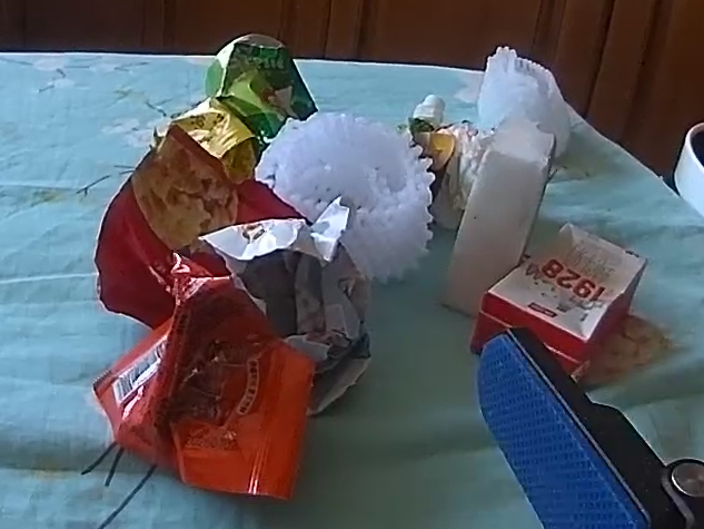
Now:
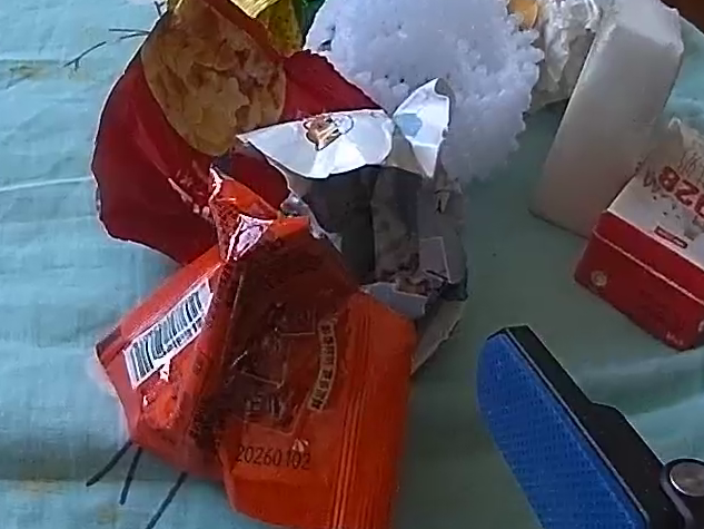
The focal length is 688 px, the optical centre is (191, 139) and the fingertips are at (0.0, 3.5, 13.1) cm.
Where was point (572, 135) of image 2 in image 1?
[466, 240]
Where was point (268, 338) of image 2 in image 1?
[209, 364]
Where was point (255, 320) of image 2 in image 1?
[200, 351]
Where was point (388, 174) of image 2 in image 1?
[303, 261]
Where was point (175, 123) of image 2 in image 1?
[155, 229]
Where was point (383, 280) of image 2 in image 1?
[298, 334]
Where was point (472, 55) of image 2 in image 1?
[380, 180]
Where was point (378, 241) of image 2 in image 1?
[300, 313]
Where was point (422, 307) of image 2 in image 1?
[324, 353]
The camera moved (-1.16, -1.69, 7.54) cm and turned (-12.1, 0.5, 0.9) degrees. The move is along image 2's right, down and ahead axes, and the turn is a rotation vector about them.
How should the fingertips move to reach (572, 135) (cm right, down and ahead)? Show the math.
In image 1: (466, 240)
Lens distortion: too large to triangulate
Depth ~ 20.2 cm
Right of the camera ~ 12.6 cm
Down from the camera ~ -0.1 cm
Offset = (right, down, depth) - fingertips = (12.6, -0.1, 20.2) - (0.0, 3.5, 13.1) = (12.6, -3.6, 7.1) cm
Between the fingers? no
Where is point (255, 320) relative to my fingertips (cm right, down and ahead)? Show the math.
In image 1: (200, 351)
Lens distortion: small
Without the rotation = (200, 351) rotated by (12.1, -0.5, -0.9) degrees = (196, 199)
Parallax in y = 199 - 320 = -121 px
Pixels from centre = 199 - 139 = 60 px
Depth = (focal length * move down - pixels from centre * move ahead) / parallax = (688 * (-1.69) - 60 * 7.54) / (-121) = (-1162.72 - 452.4) / (-121) = -1615.12 / (-121) = 13.3 cm
Right of the camera = (x - centre x) * depth / focal length = (255 - 191) * 13.3 / 688 = 1.2 cm
Down from the camera = (y - centre y) * depth / focal length = (320 - 139) * 13.3 / 688 = 3.5 cm
Offset = (right, down, depth) - fingertips = (1.2, 3.5, 13.3) - (0.0, 3.5, 13.1) = (1.2, 0.0, 0.2) cm
Between the fingers? yes
